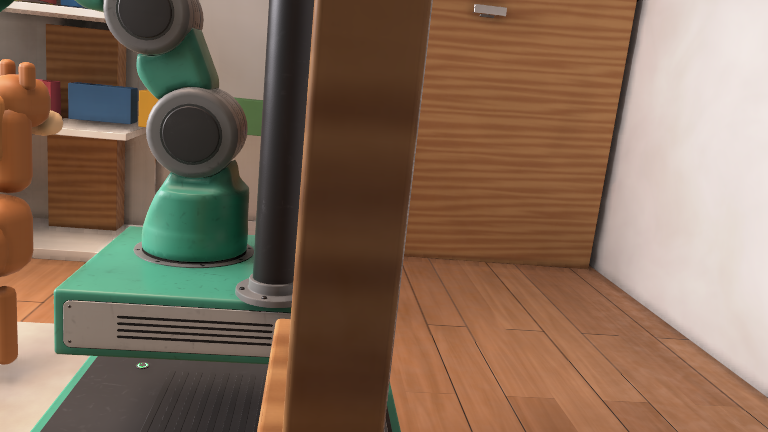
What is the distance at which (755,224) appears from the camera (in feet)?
6.148

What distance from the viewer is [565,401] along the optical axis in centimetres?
163.3

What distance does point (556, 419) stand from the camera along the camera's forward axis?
5.049ft

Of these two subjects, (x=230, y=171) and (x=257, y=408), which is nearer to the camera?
(x=230, y=171)

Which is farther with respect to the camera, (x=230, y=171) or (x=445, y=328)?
(x=445, y=328)

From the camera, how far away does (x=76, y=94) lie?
2.307 metres

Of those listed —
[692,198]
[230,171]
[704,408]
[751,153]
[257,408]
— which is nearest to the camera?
[230,171]

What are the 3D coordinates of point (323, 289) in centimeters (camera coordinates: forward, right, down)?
(23.6, -2.2, 2.7)

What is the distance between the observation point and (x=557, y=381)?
1.740 m

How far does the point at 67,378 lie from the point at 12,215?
1.290 ft

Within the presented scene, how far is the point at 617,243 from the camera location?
2695 millimetres

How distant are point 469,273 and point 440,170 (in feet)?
1.485

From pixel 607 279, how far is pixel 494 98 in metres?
0.922

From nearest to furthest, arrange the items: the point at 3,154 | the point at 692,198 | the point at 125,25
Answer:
the point at 125,25
the point at 3,154
the point at 692,198

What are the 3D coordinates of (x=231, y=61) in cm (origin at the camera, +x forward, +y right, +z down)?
(261.1, -62.5, -63.4)

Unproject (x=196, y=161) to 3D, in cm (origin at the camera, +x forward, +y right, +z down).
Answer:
(81.2, -23.9, -7.0)

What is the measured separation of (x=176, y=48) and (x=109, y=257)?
11.14 inches

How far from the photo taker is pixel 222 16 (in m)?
2.568

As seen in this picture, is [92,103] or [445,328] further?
[92,103]

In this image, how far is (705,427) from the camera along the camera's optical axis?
5.168 ft

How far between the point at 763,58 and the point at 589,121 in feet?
2.851

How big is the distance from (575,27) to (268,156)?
7.372 ft

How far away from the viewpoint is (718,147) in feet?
6.800
